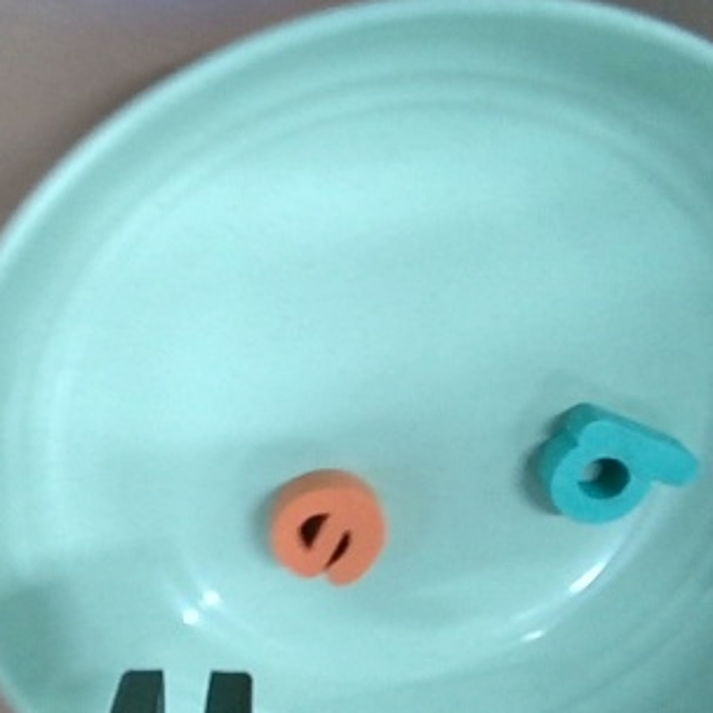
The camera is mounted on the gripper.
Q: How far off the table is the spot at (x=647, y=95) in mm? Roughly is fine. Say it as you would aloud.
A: sixteen millimetres
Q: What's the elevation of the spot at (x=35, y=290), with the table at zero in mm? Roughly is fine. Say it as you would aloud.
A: eighteen millimetres
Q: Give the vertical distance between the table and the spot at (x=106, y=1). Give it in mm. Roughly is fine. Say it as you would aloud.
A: zero millimetres
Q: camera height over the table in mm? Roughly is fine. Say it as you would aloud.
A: one hundred eighty millimetres
